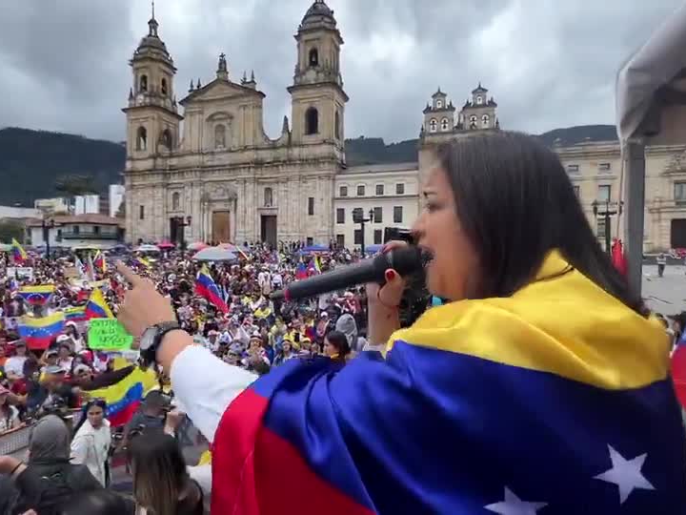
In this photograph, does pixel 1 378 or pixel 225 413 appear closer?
pixel 225 413

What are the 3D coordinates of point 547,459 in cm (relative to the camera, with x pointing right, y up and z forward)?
(31, -30, 80)

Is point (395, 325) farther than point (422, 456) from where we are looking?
Yes

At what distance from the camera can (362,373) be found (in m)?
0.85

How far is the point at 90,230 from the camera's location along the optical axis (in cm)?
5850

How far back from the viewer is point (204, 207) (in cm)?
5225

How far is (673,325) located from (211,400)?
19.0 feet

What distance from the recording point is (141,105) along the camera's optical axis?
2150 inches

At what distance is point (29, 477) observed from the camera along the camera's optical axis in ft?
8.01

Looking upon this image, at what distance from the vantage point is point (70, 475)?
8.13 ft

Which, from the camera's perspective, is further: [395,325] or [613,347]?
[395,325]

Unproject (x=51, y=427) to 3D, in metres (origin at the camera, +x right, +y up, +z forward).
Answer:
(-1.43, -0.83, 2.56)

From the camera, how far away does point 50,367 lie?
6255 mm

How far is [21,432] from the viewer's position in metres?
4.20

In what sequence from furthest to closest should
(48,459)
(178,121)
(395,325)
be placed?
(178,121) → (48,459) → (395,325)

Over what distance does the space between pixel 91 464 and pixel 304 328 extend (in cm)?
648

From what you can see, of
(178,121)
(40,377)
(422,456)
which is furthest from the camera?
(178,121)

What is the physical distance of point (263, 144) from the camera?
51.5 meters

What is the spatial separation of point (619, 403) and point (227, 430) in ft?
2.07

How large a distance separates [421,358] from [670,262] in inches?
1153

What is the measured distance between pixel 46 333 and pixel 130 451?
281 inches

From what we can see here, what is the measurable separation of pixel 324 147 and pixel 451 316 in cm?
4936

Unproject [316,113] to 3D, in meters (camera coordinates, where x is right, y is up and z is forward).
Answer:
(-2.51, 13.73, 50.33)
